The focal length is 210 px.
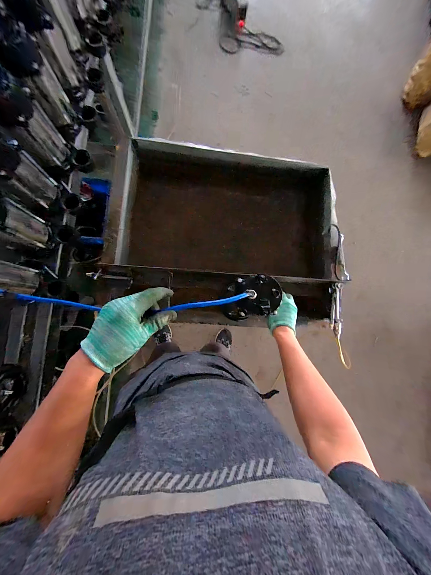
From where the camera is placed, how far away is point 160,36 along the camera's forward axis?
1.525 metres

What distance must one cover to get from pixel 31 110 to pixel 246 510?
0.821m

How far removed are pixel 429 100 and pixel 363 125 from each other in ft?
1.302

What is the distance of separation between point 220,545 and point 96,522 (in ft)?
0.347

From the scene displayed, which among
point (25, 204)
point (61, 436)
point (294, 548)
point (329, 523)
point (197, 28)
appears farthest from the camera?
point (197, 28)

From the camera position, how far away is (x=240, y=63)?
67.17 inches

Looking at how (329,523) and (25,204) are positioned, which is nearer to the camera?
(329,523)

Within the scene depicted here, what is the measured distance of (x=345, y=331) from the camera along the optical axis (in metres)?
2.133

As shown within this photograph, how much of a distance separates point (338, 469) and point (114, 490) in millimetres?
291

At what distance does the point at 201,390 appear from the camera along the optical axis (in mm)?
359

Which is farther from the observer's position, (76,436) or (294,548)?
(76,436)

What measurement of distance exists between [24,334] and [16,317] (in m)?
0.053

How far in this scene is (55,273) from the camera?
606 mm

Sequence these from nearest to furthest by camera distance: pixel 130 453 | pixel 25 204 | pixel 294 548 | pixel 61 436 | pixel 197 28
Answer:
1. pixel 294 548
2. pixel 130 453
3. pixel 61 436
4. pixel 25 204
5. pixel 197 28

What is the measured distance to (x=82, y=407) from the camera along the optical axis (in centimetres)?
29.7

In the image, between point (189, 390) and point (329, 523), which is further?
point (189, 390)

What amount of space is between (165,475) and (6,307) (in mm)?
627

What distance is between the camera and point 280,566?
0.488 feet

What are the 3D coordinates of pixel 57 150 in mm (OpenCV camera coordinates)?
(-446, -386, 590)

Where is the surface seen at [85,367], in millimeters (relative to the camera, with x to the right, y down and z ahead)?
(-180, 110, 288)

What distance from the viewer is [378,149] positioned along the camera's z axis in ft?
5.830

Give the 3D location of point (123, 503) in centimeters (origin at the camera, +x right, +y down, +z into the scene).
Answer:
(-8.1, 19.2, 18.5)

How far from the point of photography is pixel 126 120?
1050 millimetres
